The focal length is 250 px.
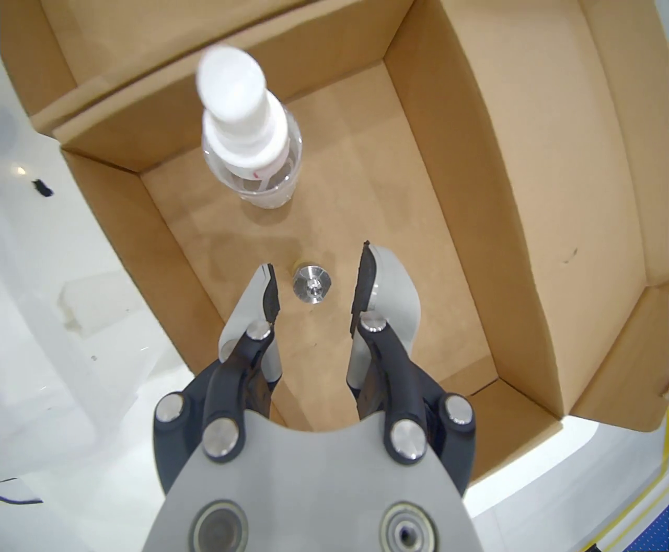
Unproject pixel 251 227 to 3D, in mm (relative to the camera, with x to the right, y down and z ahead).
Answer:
(-59, -28, 192)

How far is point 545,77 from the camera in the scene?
6.12 inches

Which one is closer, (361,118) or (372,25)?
(372,25)

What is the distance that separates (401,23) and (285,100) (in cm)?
9.0

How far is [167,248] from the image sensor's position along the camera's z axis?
17.1 centimetres

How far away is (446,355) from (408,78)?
23.2cm

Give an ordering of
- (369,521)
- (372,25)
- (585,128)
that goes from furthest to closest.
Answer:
(585,128), (372,25), (369,521)

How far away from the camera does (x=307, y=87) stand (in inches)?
6.88

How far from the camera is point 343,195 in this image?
0.197 m

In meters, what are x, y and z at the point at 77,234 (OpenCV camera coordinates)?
(-0.189, -0.022, 0.179)

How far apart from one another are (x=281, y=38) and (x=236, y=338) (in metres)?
0.145

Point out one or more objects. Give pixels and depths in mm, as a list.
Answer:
- cardboard box (523, 183): 148 mm
- white-capped bottle (250, 156): 78 mm

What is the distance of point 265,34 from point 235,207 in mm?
107

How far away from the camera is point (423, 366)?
0.754ft

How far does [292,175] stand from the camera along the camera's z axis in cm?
11.4

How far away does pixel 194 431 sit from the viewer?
6.5 cm

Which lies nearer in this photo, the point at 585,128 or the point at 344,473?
the point at 344,473

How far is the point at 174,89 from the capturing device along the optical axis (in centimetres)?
12.0
